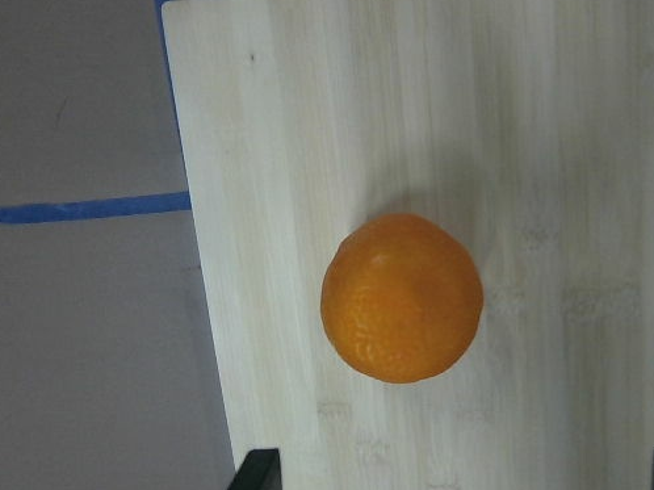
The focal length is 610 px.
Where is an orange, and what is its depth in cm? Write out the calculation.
Location: (401, 294)
Endpoints: (362, 372), (441, 229)
Span in pixels = √((441 - 362)² + (372 - 229)²) = 163 px
Real span ≈ 7.0 cm
Depth = focal length × real span / span in pixels = 610 × 7.0 / 163 = 26.2 cm
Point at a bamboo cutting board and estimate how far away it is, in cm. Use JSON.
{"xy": [494, 104], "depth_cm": 29.0}
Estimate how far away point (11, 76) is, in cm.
32.3
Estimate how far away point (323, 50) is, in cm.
29.3
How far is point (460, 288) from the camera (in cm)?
25.2
